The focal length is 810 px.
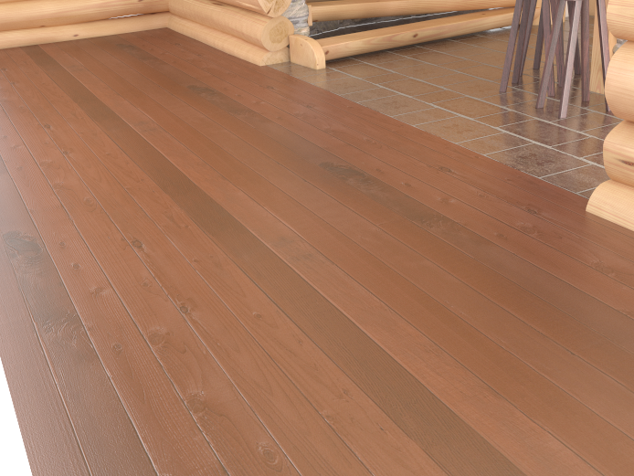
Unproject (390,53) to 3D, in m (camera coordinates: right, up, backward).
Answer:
(0.75, 1.88, -8.18)

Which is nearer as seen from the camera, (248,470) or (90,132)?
(248,470)

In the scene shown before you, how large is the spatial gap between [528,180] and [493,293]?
4.64ft

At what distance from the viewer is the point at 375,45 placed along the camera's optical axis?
806 centimetres

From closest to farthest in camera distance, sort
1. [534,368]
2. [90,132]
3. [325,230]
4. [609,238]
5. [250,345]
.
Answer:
[534,368], [250,345], [609,238], [325,230], [90,132]

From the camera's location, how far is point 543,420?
271 cm

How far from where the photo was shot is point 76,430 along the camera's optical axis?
2.80 metres

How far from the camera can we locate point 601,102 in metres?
6.10

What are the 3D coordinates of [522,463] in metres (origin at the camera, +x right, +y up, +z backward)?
(0.63, -0.69, -2.52)

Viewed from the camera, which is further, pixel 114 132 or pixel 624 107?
pixel 114 132

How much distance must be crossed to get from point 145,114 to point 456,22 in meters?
3.69

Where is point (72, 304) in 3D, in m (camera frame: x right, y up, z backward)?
(-1.09, -0.30, -3.64)

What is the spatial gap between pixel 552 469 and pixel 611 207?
6.57 ft

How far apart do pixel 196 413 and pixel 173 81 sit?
5.24 meters

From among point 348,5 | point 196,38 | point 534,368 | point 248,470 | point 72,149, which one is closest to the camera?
point 248,470

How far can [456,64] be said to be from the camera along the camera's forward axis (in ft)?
24.8

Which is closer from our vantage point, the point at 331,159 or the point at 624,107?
the point at 624,107

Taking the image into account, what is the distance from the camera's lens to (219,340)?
329 cm

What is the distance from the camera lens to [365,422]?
275 cm

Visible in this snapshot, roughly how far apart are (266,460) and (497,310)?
4.15 feet

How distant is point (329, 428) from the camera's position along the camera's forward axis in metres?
2.74

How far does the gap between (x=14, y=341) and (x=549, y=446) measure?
2150 millimetres

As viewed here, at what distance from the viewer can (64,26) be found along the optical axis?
32.7 feet
